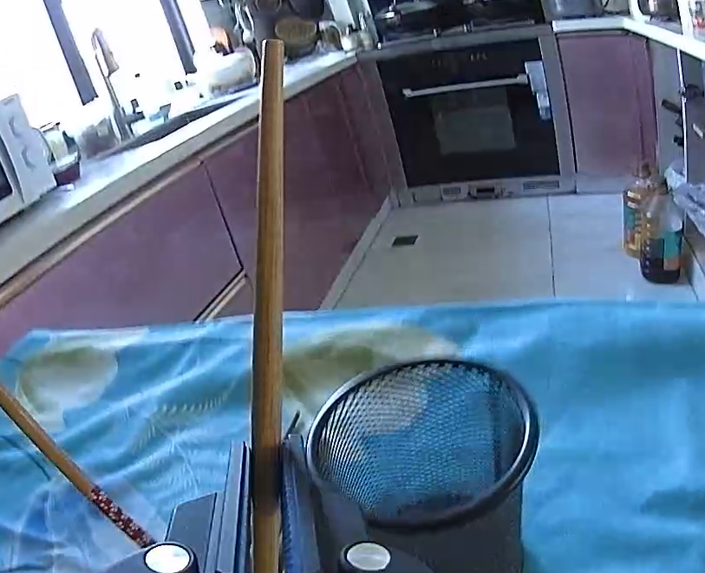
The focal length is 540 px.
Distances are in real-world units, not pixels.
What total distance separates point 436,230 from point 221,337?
6.482ft

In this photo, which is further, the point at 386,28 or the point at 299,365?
the point at 386,28

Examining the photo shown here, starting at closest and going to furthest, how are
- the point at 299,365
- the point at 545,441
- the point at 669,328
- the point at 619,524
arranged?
the point at 619,524 < the point at 545,441 < the point at 669,328 < the point at 299,365

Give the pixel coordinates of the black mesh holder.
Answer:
(421, 446)

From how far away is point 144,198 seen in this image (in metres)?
1.02

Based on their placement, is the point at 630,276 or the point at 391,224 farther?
the point at 391,224

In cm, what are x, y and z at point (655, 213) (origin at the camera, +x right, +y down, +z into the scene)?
(101.3, -25.2, 155.3)

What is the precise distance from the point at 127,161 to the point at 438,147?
164.8cm

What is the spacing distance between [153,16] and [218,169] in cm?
137.5

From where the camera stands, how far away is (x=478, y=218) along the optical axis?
7.663ft

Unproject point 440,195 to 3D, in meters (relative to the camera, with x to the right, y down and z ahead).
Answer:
(0.434, -0.443, 2.559)

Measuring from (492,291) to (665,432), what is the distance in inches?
62.53

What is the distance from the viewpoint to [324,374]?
38.6 centimetres

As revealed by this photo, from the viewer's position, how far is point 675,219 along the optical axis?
152.0 cm

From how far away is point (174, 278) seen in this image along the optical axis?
1.10 metres

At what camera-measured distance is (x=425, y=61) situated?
7.336ft

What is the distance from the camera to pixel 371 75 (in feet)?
7.70

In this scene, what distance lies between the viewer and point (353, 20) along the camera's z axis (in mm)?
2652
